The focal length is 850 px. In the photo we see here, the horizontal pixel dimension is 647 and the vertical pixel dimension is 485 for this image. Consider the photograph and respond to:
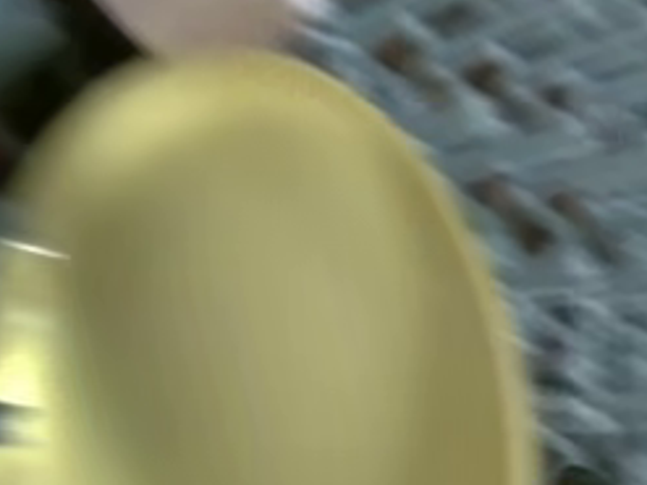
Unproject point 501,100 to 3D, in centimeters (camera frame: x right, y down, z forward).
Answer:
(8.4, -6.8, 42.0)

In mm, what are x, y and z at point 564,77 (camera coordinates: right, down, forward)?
(119, -83, 439)

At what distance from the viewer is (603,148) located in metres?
0.447

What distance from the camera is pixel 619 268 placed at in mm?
446

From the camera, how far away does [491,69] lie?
0.418 m

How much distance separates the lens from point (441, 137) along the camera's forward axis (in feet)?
1.311

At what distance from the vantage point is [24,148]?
0.288 meters

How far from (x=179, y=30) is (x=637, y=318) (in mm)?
303

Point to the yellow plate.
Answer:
[239,397]

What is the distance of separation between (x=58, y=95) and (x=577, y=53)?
0.884ft

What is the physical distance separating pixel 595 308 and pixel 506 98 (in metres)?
0.114

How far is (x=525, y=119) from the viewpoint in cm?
42.5

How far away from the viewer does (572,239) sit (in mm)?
433

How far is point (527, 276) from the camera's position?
419 mm
